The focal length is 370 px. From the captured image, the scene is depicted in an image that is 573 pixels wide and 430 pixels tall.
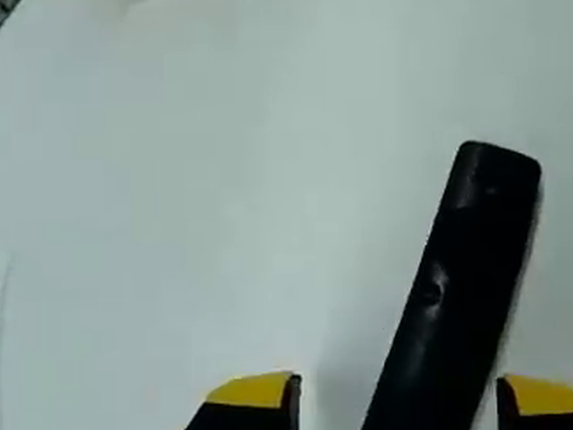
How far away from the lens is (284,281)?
0.156 meters

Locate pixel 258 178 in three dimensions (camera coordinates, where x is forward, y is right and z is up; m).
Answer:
(0.177, -0.014, 0.017)

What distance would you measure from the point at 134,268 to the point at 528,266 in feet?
0.615

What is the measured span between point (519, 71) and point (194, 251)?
0.184 metres

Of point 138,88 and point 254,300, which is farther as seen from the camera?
point 138,88

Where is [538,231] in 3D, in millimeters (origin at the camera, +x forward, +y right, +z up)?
(125, 100, -8)

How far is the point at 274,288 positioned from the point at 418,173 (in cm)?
7.9

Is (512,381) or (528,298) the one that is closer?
(512,381)

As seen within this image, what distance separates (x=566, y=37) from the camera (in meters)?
0.146

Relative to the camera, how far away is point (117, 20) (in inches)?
11.74

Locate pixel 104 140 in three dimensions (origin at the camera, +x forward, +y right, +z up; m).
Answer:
(0.233, -0.129, 0.047)

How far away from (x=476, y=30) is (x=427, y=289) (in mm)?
145

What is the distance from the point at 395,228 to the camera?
14.7cm

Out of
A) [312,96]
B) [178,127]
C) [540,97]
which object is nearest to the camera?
[540,97]

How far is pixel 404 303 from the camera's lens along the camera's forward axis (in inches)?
5.37

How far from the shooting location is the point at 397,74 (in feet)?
0.563

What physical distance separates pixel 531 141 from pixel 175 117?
0.194 m

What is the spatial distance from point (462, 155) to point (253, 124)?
0.349 ft

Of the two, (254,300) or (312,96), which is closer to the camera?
(254,300)

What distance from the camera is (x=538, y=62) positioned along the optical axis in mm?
147

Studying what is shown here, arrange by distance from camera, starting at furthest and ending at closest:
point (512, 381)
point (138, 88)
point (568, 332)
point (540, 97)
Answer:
1. point (138, 88)
2. point (540, 97)
3. point (568, 332)
4. point (512, 381)

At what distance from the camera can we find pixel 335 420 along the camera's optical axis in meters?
0.131

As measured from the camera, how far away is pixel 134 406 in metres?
0.164
